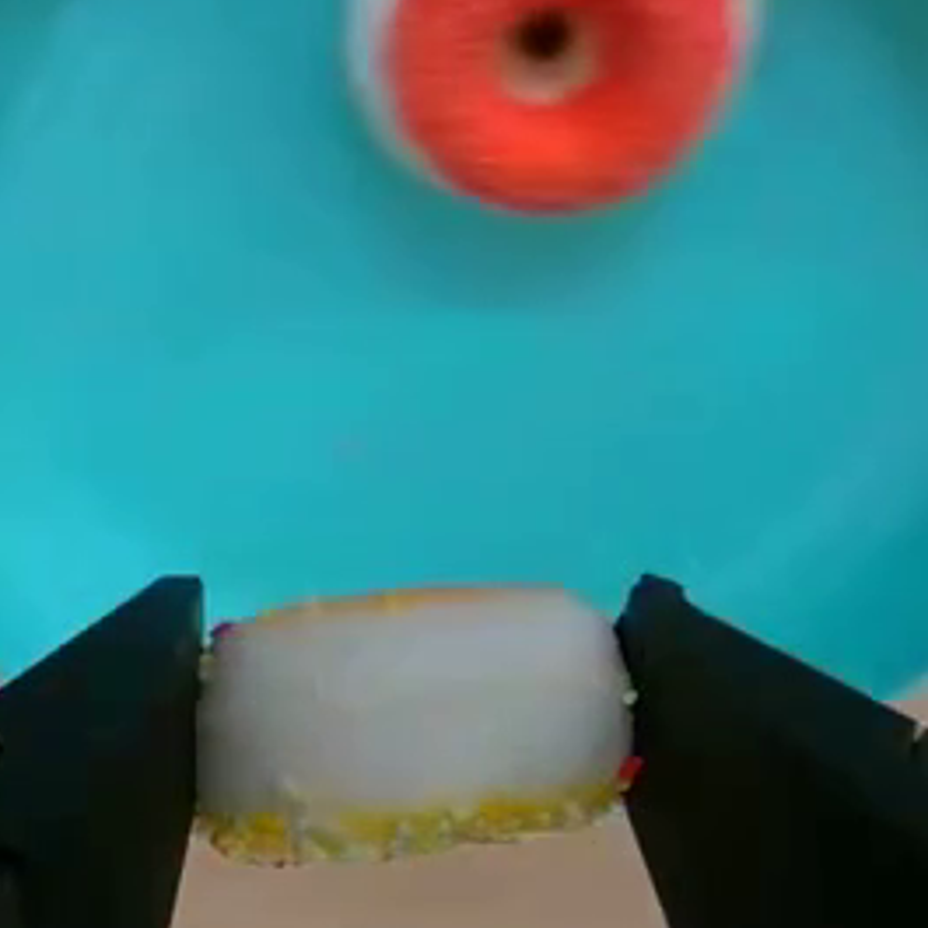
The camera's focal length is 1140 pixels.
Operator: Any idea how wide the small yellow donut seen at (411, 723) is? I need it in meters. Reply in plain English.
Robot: For the small yellow donut seen at (411, 723), the width is 0.020 m.
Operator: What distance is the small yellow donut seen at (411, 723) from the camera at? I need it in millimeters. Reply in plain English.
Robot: The distance from the camera to the small yellow donut seen at (411, 723) is 87 mm.
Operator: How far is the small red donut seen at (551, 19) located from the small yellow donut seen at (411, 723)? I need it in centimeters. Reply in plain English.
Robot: The actual distance between the small red donut seen at (551, 19) and the small yellow donut seen at (411, 723) is close to 8.6 cm.
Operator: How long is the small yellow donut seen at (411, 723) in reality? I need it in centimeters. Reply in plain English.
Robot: At full length, the small yellow donut seen at (411, 723) measures close to 3.5 cm.
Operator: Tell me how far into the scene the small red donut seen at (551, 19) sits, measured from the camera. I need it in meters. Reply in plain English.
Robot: From where the picture was taken, the small red donut seen at (551, 19) is about 0.131 m away.
